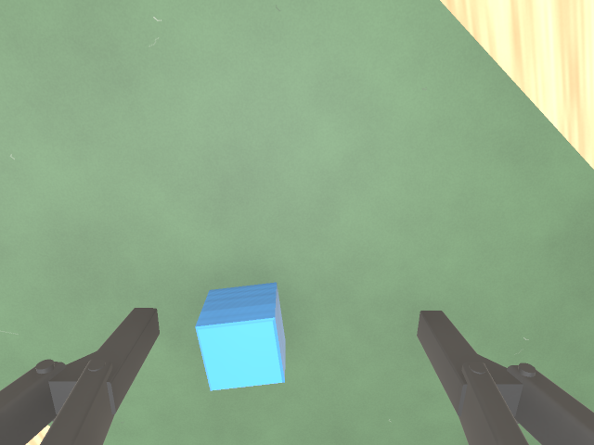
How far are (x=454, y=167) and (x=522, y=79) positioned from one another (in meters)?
0.039

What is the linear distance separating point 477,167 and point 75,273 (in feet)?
0.561

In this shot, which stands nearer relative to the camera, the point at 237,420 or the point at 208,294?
the point at 208,294

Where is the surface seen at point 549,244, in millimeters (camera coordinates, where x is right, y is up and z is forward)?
(108, -9, 164)

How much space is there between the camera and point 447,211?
0.520 feet

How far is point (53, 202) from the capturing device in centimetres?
15.3

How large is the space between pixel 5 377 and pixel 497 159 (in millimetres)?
237

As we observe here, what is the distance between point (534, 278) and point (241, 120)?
0.466ft

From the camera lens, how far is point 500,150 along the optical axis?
0.151 metres

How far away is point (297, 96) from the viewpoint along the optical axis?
142 millimetres

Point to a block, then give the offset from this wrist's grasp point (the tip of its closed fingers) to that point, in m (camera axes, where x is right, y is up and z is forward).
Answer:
(242,336), offset (-0.017, -0.002, -0.011)

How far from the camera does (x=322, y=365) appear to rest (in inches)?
7.15

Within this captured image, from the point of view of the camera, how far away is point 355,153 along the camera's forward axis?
15.0cm

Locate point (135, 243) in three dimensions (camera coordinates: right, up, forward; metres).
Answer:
(-0.067, -0.009, 0.159)

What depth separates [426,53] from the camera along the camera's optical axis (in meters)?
0.139

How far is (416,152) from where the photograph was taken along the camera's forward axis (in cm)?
15.0

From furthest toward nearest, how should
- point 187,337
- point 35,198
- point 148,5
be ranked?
point 187,337
point 35,198
point 148,5

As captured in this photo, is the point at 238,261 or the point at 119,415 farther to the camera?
the point at 119,415
